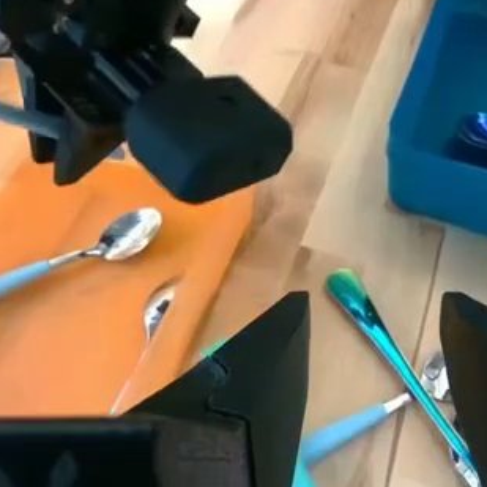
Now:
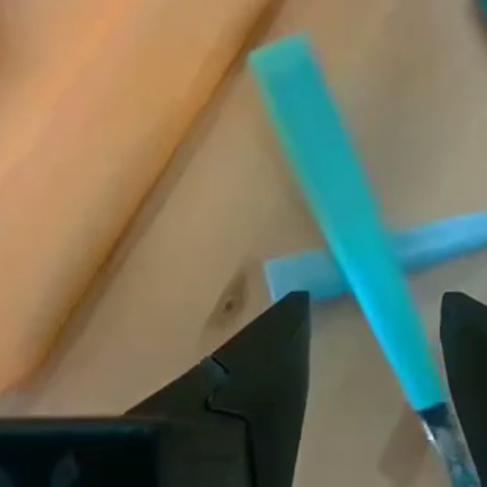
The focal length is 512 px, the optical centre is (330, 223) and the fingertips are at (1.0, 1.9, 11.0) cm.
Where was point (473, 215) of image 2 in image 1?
[341, 420]
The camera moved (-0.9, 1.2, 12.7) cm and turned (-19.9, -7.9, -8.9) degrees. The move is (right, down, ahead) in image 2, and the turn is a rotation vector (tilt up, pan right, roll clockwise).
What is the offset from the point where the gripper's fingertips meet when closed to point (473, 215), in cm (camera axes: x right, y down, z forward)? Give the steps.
Same point in image 1: (341, 420)
Lens distortion: small
Without the rotation = (341, 420) rotated by (19.9, 7.9, 8.9) degrees = (394, 239)
Disparity in x = 394 - 473 = -79 px
Pixels from centre = 394 - 330 = 64 px
Depth = (focal length * move right - pixels from centre * move ahead) / disparity = (512 * (-0.9) - 64 * 12.7) / (-79) = (-460.8 - 812.8) / (-79) = -1273.6 / (-79) = 16.1 cm
Right of the camera = (x - centre x) * depth / focal length = (473 - 330) * 16.1 / 512 = 4.5 cm
Down from the camera = (y - centre y) * depth / focal length = (215 - 223) * 16.1 / 512 = -0.3 cm
Offset = (right, down, depth) - fingertips = (4.5, -0.3, 16.1) - (1.0, 1.9, 11.0) = (3.5, -2.2, 5.1) cm
Would the fingertips close on that exact spot? no
